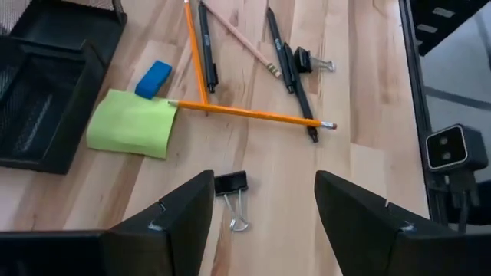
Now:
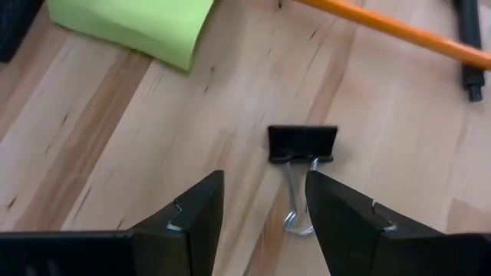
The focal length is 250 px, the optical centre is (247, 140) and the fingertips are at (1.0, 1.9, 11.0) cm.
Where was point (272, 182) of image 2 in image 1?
[220, 206]
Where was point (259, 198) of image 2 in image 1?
[213, 217]
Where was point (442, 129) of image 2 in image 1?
[304, 160]
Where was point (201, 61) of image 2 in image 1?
[171, 151]
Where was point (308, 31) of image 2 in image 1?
[224, 124]
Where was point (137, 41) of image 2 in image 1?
[136, 149]
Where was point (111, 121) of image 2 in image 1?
[126, 194]
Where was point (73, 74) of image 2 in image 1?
[102, 173]
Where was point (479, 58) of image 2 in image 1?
[309, 123]
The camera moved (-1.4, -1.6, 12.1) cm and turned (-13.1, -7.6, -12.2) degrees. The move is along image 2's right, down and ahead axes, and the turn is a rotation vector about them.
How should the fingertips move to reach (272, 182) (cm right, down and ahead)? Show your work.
In image 1: (220, 206)
Lens distortion: small
Corrected for the turn = (220, 206) rotated by (13.1, 7.6, 12.2) degrees = (247, 144)
Parallax in y = 144 - 182 = -38 px
Pixels from centre = 144 - 140 = 4 px
Depth = (focal length × move down - pixels from centre × move ahead) / parallax = (250 × (-1.6) - 4 × 12.1) / (-38) = (-400 - 48.4) / (-38) = -448.4 / (-38) = 11.8 cm
Right of the camera = (x - centre x) × depth / focal length = (272 - 247) × 11.8 / 250 = 1.2 cm
Down from the camera = (y - centre y) × depth / focal length = (182 - 140) × 11.8 / 250 = 2.0 cm
Offset = (right, down, depth) - fingertips = (1.2, 2.0, 11.8) - (1.0, 1.9, 11.0) = (0.2, 0.1, 0.8) cm
Is that point where the fingertips would close? maybe
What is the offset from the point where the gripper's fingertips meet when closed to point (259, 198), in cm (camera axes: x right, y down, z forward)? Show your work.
In image 1: (213, 217)
Lens distortion: small
Corrected for the turn = (213, 217) rotated by (13.1, 7.6, 12.2) degrees = (238, 152)
Parallax in y = 152 - 198 = -46 px
Pixels from centre = 152 - 140 = 12 px
Depth = (focal length × move down - pixels from centre × move ahead) / parallax = (250 × (-1.6) - 12 × 12.1) / (-46) = (-400 - 145.2) / (-46) = -545.2 / (-46) = 11.9 cm
Right of the camera = (x - centre x) × depth / focal length = (259 - 247) × 11.9 / 250 = 0.6 cm
Down from the camera = (y - centre y) × depth / focal length = (198 - 140) × 11.9 / 250 = 2.8 cm
Offset = (right, down, depth) - fingertips = (0.6, 2.8, 11.9) - (1.0, 1.9, 11.0) = (-0.4, 0.9, 0.9) cm
Is that point where the fingertips would close? maybe
